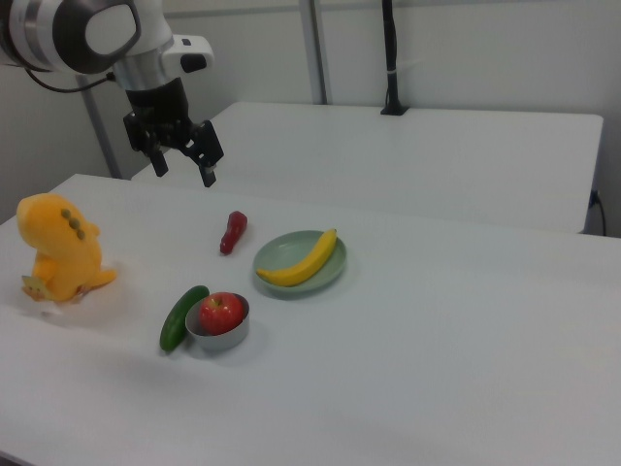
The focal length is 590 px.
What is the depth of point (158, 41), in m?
0.734
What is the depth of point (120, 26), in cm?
66.2
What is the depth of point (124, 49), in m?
0.685
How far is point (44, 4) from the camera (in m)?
0.628
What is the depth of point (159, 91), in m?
0.777
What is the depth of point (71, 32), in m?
0.625
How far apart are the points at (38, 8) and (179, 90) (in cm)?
20.8
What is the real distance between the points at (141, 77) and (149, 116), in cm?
5.9
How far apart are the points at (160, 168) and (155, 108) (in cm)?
14.6
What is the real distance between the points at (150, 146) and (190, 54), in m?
0.165
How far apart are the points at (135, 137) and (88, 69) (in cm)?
21.8
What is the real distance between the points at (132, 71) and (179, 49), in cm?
6.7
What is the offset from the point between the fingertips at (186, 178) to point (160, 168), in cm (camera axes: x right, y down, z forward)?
-4.2, -1.6, 0.9
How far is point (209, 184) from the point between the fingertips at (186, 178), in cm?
5.0
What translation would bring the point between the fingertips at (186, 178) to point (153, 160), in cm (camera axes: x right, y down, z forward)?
-4.8, -2.6, -0.8
